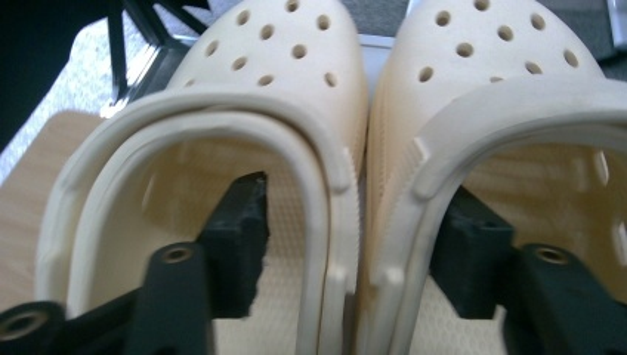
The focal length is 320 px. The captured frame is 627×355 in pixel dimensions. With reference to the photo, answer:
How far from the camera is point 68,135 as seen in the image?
0.42 metres

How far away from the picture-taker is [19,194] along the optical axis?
39.2 centimetres

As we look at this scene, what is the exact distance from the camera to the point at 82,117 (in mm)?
432

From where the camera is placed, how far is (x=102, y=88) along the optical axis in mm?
1218

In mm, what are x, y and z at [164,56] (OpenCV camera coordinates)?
(-560, -454, 1209)

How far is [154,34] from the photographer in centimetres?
116.1

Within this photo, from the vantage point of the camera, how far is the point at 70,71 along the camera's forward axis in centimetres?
127.0

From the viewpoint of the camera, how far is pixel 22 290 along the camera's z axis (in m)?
0.34

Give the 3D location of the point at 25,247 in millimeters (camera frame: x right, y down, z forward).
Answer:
(-326, 80, 362)

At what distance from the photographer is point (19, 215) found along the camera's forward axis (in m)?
0.38

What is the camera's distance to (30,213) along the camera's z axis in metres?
0.38
